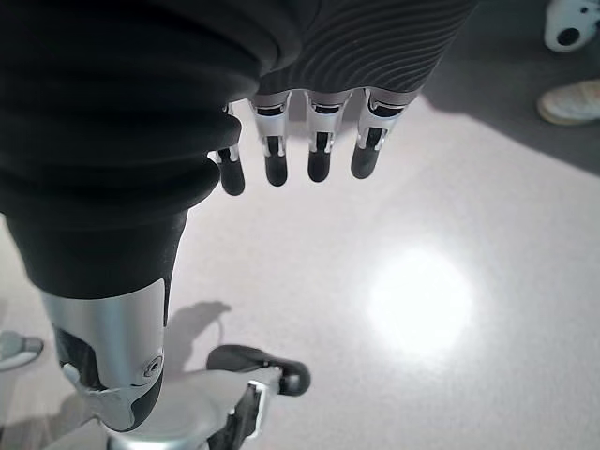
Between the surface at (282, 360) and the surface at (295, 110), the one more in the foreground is the surface at (282, 360).
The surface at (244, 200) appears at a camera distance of 24.6 inches.
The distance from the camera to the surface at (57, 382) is 23.4 inches.
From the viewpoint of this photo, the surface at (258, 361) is 21.2 inches away.
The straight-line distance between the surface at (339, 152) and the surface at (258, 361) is 17.8 inches.
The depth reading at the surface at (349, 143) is 24.6 inches.
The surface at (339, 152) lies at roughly 24.5 inches from the camera.
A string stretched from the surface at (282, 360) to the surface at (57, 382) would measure 18.8 inches.
